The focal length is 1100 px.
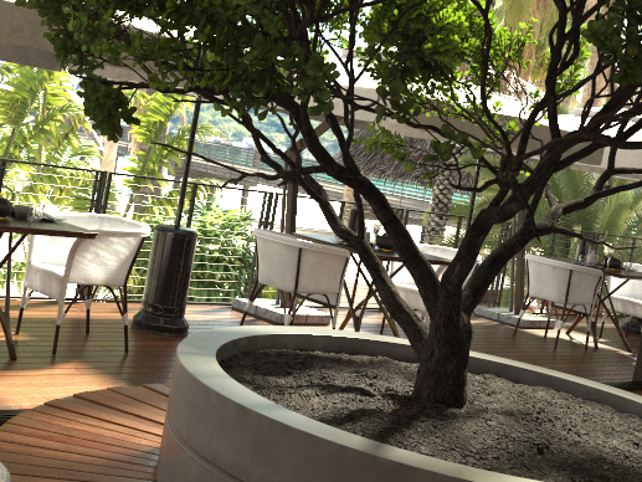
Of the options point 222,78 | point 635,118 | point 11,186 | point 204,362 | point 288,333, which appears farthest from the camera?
point 11,186

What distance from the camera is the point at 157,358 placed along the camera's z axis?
6.78 m

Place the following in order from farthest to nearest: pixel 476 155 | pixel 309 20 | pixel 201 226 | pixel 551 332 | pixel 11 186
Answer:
pixel 201 226, pixel 11 186, pixel 551 332, pixel 309 20, pixel 476 155

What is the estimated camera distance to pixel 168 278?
24.7 ft

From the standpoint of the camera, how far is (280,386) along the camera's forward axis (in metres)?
2.93

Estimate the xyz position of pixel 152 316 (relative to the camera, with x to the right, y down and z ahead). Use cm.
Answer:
(-116, 51, 756)

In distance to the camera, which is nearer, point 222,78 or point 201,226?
point 222,78

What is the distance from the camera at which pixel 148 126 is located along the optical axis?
14567 millimetres

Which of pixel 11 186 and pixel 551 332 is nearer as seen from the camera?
pixel 551 332

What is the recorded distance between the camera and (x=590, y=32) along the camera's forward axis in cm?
169

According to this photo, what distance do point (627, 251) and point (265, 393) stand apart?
1505 centimetres

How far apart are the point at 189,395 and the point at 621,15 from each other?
1482 millimetres

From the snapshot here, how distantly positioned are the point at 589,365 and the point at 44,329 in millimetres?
4861

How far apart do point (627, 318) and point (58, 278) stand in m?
7.33

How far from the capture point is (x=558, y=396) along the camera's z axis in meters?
3.51

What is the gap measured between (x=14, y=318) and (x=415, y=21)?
417 cm

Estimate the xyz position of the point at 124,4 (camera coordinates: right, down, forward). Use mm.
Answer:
(-365, -441, 2006)

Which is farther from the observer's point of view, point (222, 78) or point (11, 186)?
point (11, 186)

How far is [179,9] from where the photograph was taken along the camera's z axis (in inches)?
78.9

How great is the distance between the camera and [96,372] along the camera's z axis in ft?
20.1

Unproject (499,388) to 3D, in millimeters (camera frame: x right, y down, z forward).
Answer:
(512, 421, 3309)

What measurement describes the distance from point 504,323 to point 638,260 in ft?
21.1

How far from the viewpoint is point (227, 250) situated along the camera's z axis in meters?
15.1
